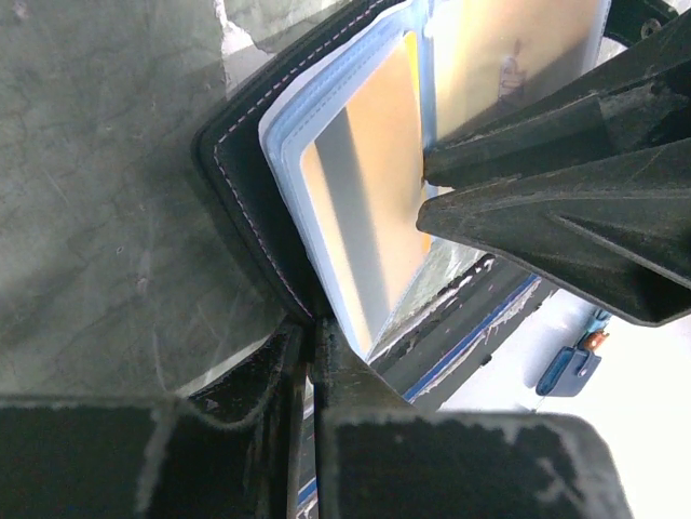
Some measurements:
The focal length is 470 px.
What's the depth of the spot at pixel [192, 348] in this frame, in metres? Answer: around 0.127 metres
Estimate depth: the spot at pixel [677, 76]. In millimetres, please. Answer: around 118 millimetres
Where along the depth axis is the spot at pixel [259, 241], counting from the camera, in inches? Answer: around 4.5 inches
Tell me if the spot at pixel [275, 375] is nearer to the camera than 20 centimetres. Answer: yes
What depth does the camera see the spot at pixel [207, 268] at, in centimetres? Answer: around 11.7 centimetres
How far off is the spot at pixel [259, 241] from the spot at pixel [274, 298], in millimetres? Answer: around 34 millimetres
